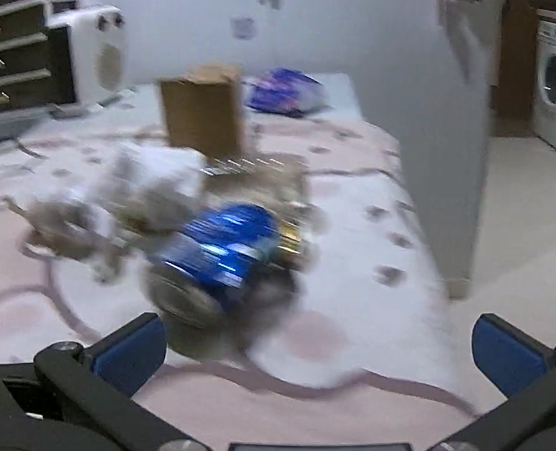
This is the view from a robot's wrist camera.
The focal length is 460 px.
[INFO] larger camera distance pixel x=464, y=330 or pixel x=146, y=338: Pixel x=464, y=330
[INFO] d_depth(pixel x=522, y=272, pixel x=396, y=134): 0.32 m
[INFO] distance from camera to pixel x=228, y=41: 1.18 m
[INFO] range to pixel x=428, y=129: 1.25 m
[INFO] sensor-to-pixel x=446, y=165 distance: 1.29 m
[INFO] pixel x=146, y=338 to pixel x=446, y=165 straight line: 1.29 m
